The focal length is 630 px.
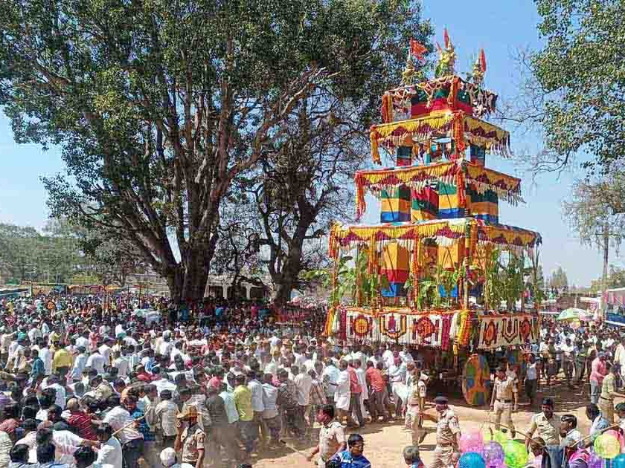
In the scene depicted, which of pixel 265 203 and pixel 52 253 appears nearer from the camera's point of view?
pixel 265 203

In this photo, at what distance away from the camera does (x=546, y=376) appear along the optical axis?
54.2ft

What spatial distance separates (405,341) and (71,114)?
1413cm

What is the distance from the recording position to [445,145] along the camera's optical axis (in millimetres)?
18001

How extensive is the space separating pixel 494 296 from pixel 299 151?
15.6 metres

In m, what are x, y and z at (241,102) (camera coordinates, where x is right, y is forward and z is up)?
(-2.86, 25.56, 5.31)

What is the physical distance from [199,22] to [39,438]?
1878 centimetres

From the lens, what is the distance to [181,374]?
908 cm

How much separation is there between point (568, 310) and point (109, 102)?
63.4ft

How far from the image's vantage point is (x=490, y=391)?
13.9 m

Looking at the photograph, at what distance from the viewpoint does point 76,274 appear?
6022 centimetres

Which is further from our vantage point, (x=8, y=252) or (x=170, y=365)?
(x=8, y=252)

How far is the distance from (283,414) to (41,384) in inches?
141

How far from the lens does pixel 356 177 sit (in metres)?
17.0

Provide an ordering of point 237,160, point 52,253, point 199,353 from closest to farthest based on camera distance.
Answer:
point 199,353, point 237,160, point 52,253

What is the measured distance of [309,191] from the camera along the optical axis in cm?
3044

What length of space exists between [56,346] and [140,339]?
2.90m

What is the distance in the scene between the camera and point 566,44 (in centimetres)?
1863

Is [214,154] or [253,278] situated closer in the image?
[214,154]

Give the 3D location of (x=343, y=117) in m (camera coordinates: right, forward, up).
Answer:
(1.38, 27.81, 5.16)

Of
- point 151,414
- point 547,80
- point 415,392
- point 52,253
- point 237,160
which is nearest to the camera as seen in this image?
point 151,414

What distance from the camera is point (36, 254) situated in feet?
207

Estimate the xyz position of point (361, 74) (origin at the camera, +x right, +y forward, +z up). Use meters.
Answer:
(1.97, 24.86, 6.33)
